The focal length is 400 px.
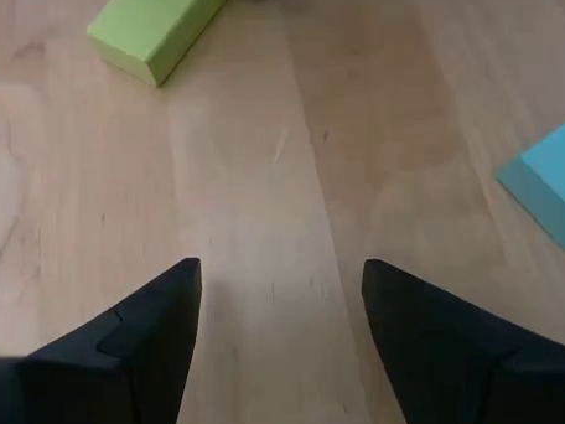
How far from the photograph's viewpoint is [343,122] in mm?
134

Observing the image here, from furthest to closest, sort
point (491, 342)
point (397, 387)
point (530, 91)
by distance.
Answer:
point (530, 91)
point (397, 387)
point (491, 342)

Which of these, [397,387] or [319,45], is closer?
[397,387]

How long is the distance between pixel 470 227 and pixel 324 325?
5.2 centimetres

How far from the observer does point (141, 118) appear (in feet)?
0.450

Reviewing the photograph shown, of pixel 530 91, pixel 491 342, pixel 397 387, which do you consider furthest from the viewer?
pixel 530 91

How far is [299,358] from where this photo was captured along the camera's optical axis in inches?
4.42

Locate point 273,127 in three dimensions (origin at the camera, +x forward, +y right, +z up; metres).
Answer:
(0.134, -0.003, 0.028)

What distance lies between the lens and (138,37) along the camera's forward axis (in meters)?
0.132

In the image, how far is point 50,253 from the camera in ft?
0.405

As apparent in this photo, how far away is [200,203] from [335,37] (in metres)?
0.076

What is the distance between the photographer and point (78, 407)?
0.042 meters

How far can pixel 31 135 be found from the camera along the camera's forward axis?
0.448 ft

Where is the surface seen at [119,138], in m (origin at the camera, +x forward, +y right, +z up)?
(0.135, -0.057, 0.026)

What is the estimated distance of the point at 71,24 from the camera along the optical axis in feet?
0.495

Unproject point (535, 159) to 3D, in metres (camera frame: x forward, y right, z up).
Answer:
(0.113, 0.067, 0.014)

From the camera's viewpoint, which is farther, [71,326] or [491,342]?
[71,326]

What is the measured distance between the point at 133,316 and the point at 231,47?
109 mm

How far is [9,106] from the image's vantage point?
0.141 m

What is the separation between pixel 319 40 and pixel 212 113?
0.152ft

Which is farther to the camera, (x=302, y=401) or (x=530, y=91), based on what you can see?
(x=530, y=91)

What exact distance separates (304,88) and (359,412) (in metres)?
0.101

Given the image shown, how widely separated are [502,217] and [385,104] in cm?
4.9
